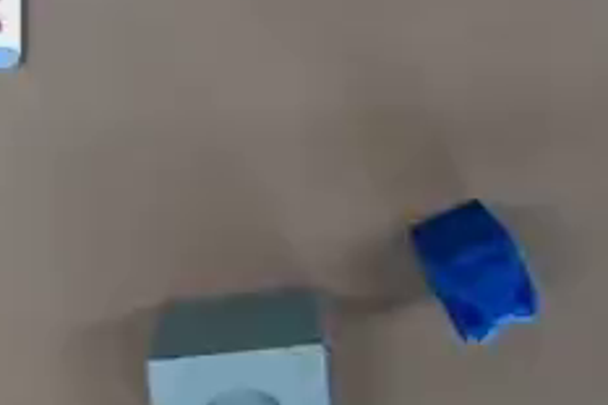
To pick up the blue toy at pixel 476,273, how wide is it across? Use a full sentence.
Answer: The width of the blue toy at pixel 476,273 is 1.9 in.
camera to the grey cube-shaped block at pixel 238,364 distance pls
Use a full sentence.
Answer: Looking through the camera, the grey cube-shaped block at pixel 238,364 is about 20.1 in away.
I'm wondering how far the grey cube-shaped block at pixel 238,364 is from the blue toy at pixel 476,273. Use a full sentence.
Answer: A string stretched from the blue toy at pixel 476,273 to the grey cube-shaped block at pixel 238,364 would measure 5.1 in.
